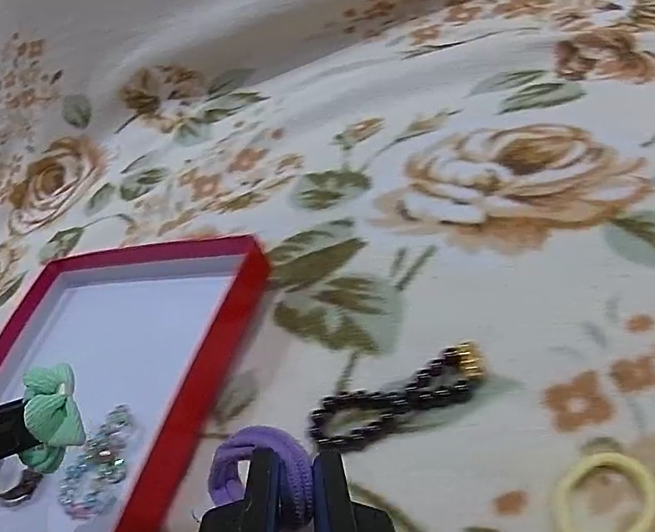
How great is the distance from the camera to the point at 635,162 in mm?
248

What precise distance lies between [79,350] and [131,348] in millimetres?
55

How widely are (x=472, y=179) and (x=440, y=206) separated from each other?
0.027 m

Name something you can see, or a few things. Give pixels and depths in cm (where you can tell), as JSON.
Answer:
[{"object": "purple hair tie", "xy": [296, 473]}, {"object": "yellow hair tie", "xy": [606, 506]}, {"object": "black bead bracelet", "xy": [393, 401]}, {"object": "box", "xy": [112, 343], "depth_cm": 31.9}]

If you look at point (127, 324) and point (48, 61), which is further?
point (48, 61)

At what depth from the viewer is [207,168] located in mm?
452

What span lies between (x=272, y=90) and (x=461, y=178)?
10.60 inches

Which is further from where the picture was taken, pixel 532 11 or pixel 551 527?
pixel 532 11

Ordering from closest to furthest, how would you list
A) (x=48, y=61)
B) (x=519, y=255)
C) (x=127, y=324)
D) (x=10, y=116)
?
(x=519, y=255) < (x=127, y=324) < (x=48, y=61) < (x=10, y=116)

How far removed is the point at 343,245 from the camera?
1.000 ft

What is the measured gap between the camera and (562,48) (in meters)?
0.349

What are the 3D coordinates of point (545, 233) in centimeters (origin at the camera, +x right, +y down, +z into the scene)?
(10.8, -1.8, 24.0)

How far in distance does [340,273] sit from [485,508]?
0.158 meters

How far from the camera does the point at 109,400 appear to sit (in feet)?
0.921

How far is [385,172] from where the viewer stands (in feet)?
1.093

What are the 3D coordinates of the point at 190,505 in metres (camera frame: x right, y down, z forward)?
(-0.062, 0.109, 0.212)

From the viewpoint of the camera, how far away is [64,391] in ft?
0.572

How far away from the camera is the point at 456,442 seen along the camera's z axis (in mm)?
189
